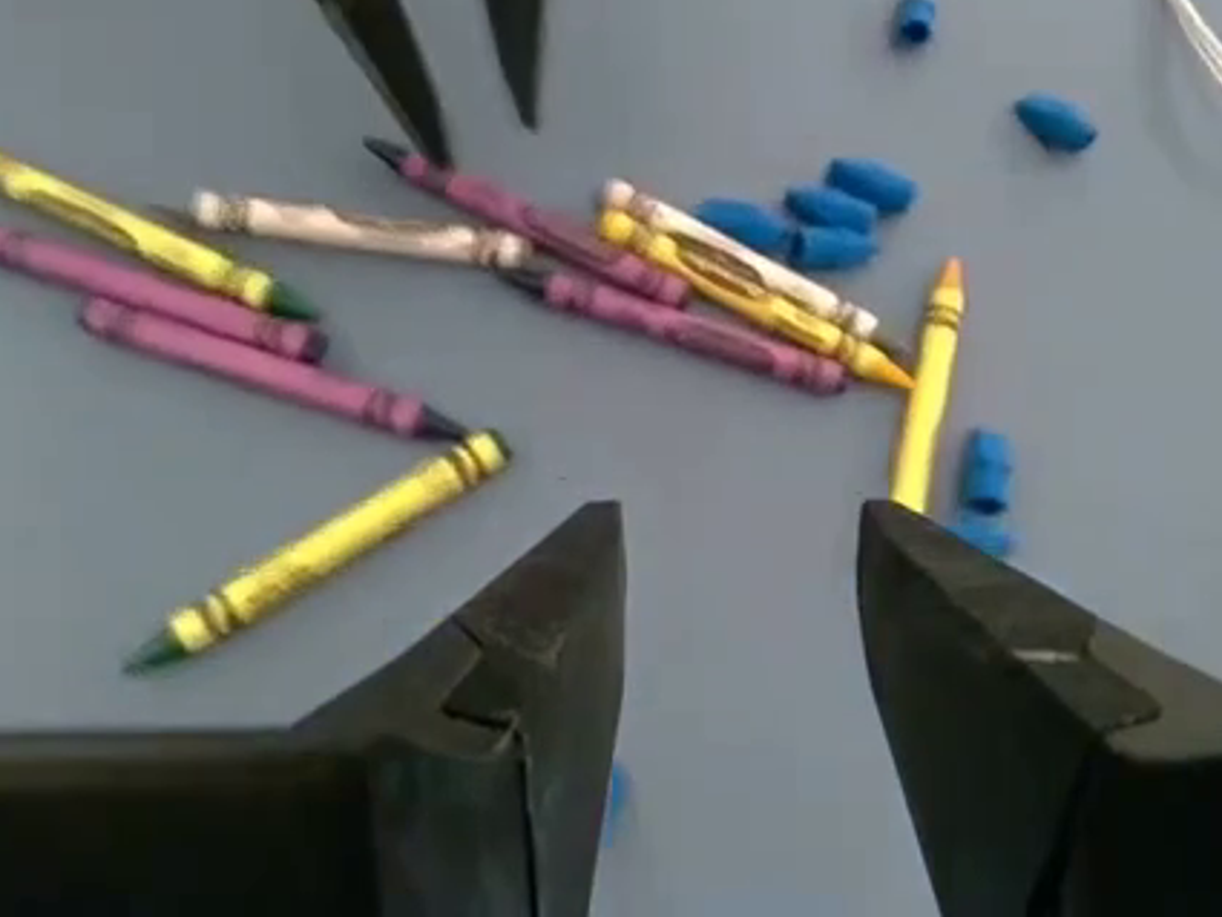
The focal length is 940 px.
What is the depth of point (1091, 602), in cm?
23.5
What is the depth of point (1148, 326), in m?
0.266
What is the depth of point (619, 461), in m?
0.226
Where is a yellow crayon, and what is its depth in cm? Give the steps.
Position in the image: (726, 280)
Endpoints: (606, 212), (909, 384)
Span in pixels = √((909 − 606)² + (384 − 212)²) = 348 px
Real span ≈ 9.0 cm
Distance = focal length × real span / span in pixels = 940 × 9.0 / 348 = 24.3 cm
